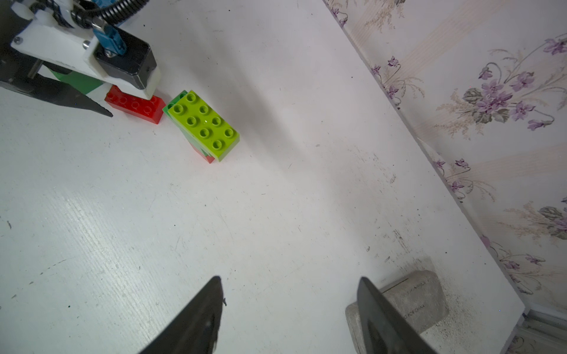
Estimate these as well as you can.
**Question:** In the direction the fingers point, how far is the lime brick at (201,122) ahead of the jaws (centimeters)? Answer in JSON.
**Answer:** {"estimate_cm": 13.4}

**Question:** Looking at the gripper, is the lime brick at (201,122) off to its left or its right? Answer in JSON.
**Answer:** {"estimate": "left"}

